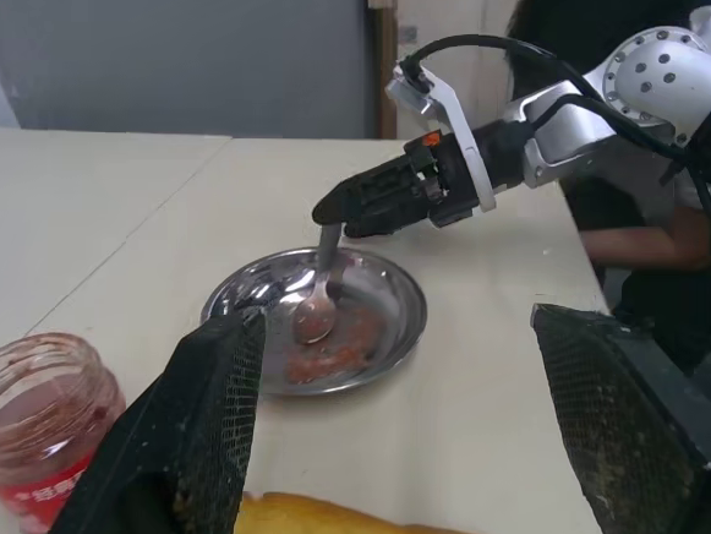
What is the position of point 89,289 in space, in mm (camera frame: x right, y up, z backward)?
(-205, -18, -373)

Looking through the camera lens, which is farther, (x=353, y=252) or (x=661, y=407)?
(x=353, y=252)

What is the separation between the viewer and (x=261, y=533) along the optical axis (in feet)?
0.626

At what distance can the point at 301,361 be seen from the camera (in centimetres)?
29.1

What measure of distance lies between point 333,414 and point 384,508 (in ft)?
0.199

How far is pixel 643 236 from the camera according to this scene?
830 mm

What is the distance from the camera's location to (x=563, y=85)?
297 millimetres

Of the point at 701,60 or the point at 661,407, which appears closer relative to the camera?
the point at 661,407

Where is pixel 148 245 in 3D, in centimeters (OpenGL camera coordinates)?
(-18.2, 1.8, -42.7)

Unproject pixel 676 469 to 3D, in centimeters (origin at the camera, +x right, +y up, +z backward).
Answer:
(3.9, -2.5, -5.7)

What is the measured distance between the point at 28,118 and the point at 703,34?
3.046 ft

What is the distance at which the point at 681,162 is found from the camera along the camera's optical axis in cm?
28.7

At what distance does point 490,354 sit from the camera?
29.4 cm

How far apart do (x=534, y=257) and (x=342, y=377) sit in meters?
0.197

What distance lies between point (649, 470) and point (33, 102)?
97.9 cm

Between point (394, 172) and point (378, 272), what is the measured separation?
68mm

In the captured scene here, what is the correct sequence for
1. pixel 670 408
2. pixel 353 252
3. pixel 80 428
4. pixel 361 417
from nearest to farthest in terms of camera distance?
pixel 670 408, pixel 80 428, pixel 361 417, pixel 353 252

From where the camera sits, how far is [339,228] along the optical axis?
13.31 inches

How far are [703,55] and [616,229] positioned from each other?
658 mm

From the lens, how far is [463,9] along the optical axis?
0.902m

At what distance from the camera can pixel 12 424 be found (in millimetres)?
170

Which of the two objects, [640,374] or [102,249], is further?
[102,249]

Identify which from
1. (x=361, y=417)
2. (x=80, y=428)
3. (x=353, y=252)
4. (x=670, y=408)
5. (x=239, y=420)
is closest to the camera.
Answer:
(x=670, y=408)
